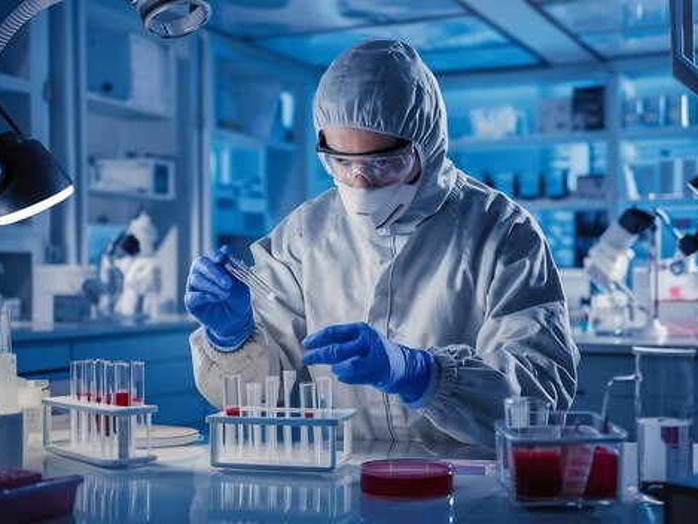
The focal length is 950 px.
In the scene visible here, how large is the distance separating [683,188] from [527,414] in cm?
404

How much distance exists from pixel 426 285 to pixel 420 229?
0.39 ft

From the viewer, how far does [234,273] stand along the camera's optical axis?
1.66 meters

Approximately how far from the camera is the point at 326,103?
189 centimetres

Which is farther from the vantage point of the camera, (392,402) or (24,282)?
(24,282)

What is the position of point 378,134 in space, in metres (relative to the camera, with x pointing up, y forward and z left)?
(0.25, 1.88, -0.06)

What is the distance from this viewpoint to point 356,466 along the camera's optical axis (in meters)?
1.41

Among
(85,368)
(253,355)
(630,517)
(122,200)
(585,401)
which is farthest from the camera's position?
(122,200)

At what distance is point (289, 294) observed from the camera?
2.09 metres

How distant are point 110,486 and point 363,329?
43 cm

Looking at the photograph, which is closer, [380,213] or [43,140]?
[380,213]

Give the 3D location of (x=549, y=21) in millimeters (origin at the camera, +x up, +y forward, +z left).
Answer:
(1113, 4399, -930)

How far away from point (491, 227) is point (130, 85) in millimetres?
2737

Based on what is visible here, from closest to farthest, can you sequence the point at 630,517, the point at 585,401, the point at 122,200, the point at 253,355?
the point at 630,517 < the point at 253,355 < the point at 585,401 < the point at 122,200

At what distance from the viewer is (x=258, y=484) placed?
129 centimetres

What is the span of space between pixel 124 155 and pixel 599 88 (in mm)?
2567

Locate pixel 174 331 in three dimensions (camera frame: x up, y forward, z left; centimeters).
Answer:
(-28, 391, 71)

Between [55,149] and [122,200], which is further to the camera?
[122,200]

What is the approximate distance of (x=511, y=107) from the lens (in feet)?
18.0

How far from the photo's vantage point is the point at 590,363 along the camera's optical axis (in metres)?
3.55

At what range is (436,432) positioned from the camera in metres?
1.83

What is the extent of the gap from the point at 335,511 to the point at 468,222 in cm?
96

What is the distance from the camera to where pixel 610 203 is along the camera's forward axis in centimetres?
515
